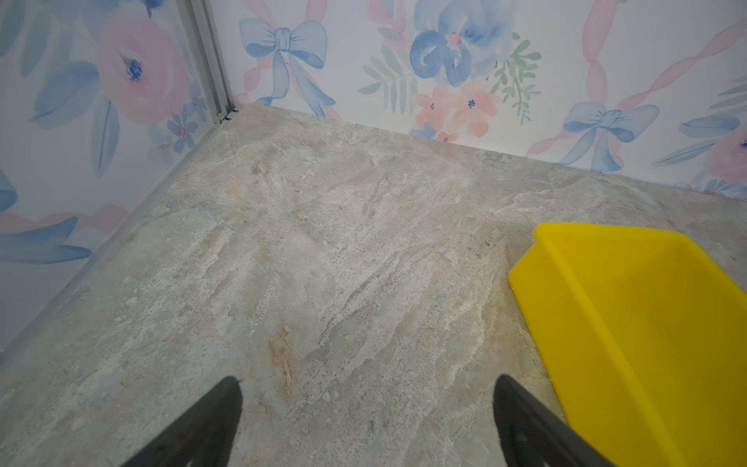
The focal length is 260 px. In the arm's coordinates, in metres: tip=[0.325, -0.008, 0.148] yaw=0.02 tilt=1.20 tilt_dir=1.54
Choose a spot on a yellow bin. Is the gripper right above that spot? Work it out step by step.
Yellow bin: pixel (634, 310)
Going straight down, the gripper lands at: (345, 442)
Offset right in the picture ≈ 0.323 m
Offset up in the picture ≈ 0.114 m
Picture right, in the arm's axes = (cos(yaw), sin(yaw)) = (cos(0.02), sin(0.02)) = (1.000, 0.020)
Picture up, in the arm's axes = (-sin(yaw), cos(yaw)) = (-0.020, 1.000)
Move = offset right × picture right + offset up × picture up = 0.323 × (1.000, 0.020) + 0.114 × (-0.020, 1.000) = (0.321, 0.120) m
Goal = tip + move = (0.325, -0.008) + (0.321, 0.120) = (0.646, 0.112) m
Distance to move = √(0.321² + 0.120²) = 0.343 m
Lined up (within 0.02 m)? 0.343 ≥ 0.02, so no
